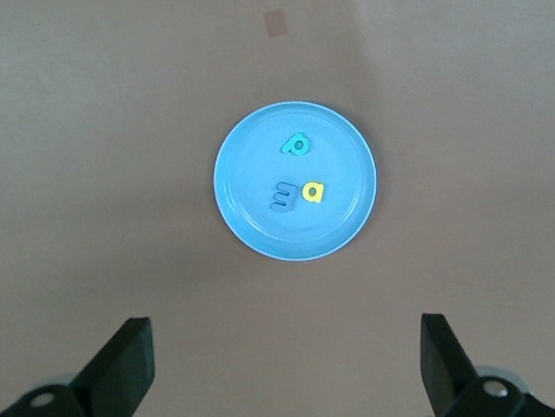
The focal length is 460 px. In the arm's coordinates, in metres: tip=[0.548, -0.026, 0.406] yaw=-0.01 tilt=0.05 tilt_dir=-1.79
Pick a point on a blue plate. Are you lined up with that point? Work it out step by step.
Blue plate: pixel (294, 165)
Going straight down, the gripper lands at: (313, 156)
Gap right in the image ≈ -0.024 m
Gap up in the image ≈ -0.010 m
Image right, in the arm's axes = (cos(yaw), sin(yaw)) = (cos(-0.01), sin(-0.01)) = (1.000, -0.010)
Image up, in the arm's axes = (-sin(yaw), cos(yaw)) = (0.010, 1.000)
Move = gap right × image right + gap up × image up = -0.024 × (1.000, -0.010) + (-0.010) × (0.010, 1.000) = (-0.024, -0.010) m
New position = tip + move = (0.548, -0.026) + (-0.024, -0.010) = (0.524, -0.036) m
Distance to move = √((-0.024)² + (-0.010)²) = 0.026 m
Lined up (within 0.02 m)? 0.026 ≥ 0.02, so no
